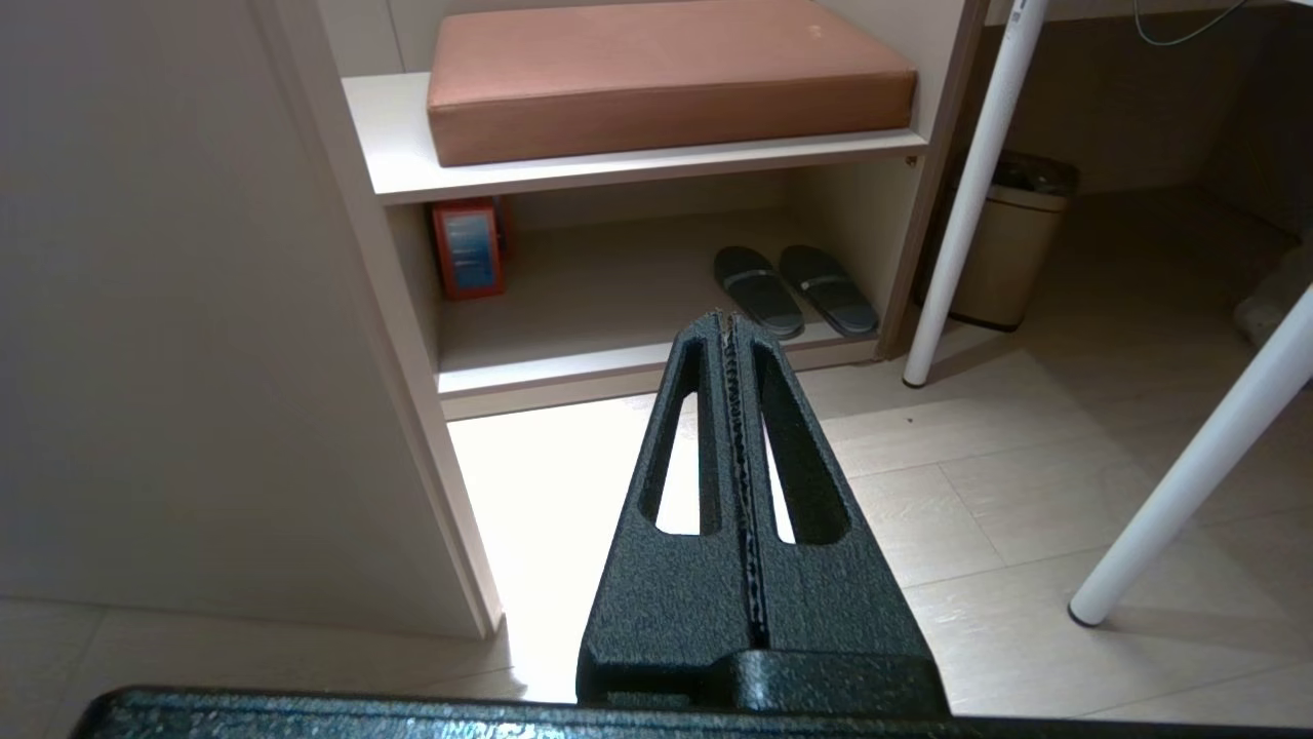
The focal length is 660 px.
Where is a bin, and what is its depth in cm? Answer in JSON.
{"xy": [1032, 188], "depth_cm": 118.2}
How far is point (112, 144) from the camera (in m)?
0.435
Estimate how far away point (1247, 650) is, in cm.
83.6
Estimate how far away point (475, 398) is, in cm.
114.5
